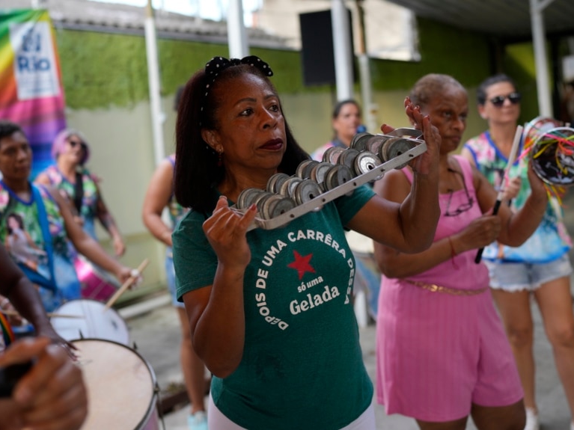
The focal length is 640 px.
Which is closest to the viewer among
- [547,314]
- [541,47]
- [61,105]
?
[547,314]

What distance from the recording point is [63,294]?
3.77 m

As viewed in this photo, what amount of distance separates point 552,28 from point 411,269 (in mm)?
14590

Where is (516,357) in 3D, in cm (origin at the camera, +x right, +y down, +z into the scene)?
(132, 82, 373)

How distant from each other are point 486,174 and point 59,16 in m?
4.76

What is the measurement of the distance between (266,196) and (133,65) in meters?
6.07

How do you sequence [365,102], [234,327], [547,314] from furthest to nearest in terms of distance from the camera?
[365,102]
[547,314]
[234,327]

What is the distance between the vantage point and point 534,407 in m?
3.80

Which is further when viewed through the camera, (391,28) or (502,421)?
(391,28)

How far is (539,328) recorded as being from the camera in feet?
18.6

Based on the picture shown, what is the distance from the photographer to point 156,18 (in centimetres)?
790

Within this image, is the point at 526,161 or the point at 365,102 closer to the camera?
the point at 526,161

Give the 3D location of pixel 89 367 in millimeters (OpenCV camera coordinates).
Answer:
(-750, 580, 2418)

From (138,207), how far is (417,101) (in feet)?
16.8

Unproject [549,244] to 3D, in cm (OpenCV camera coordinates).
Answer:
(146, 16, 363)

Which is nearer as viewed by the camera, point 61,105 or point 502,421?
point 502,421

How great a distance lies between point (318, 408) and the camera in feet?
6.07

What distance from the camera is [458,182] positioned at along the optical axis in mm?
2785

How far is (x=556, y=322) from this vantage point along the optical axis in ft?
11.7

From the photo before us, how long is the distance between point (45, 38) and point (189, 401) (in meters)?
3.58

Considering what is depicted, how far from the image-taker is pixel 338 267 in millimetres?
1879

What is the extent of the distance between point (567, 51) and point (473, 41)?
4.25 meters

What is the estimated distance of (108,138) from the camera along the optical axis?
6.98 meters
